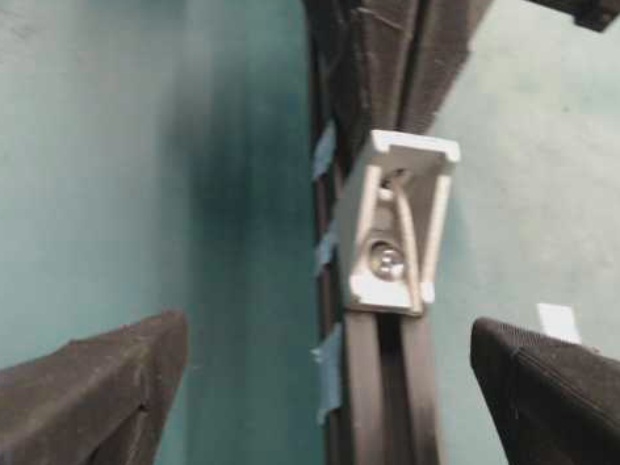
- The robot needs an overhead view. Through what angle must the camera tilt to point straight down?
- 40 degrees
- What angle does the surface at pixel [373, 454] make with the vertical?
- 88 degrees
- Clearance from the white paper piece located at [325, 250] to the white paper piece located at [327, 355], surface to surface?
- 0.020 m
